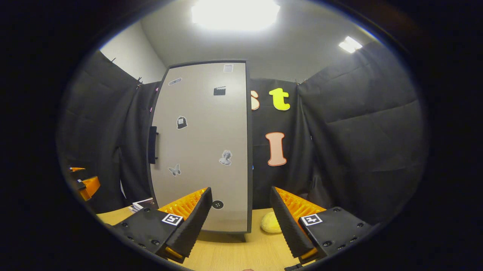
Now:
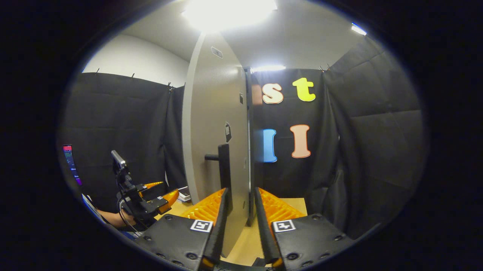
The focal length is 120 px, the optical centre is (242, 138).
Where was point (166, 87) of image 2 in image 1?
[135, 81]
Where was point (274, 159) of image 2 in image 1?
hidden
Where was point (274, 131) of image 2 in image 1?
hidden
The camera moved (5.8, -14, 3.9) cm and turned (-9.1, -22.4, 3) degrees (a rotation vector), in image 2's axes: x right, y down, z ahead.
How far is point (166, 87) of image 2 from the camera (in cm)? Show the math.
Same point in image 1: (135, 81)
Lens distortion: too large to triangulate
Depth ≈ 129.8 cm
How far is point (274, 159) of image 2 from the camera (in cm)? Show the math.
Same point in image 1: hidden, so can't triangulate
Depth ≈ 93.7 cm
